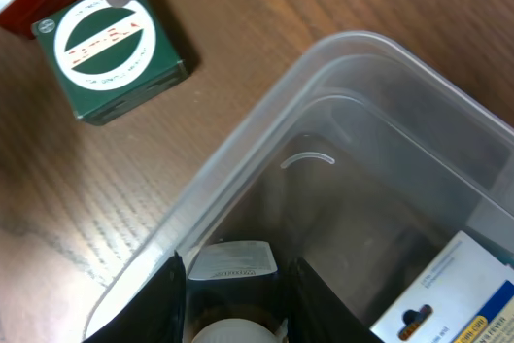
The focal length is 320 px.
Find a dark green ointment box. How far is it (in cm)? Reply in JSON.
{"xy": [116, 61], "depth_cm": 16.7}
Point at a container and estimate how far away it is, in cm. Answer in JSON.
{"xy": [368, 163], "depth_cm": 18.4}
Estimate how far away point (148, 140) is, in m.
0.192
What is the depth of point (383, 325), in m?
0.154
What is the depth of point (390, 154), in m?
0.184
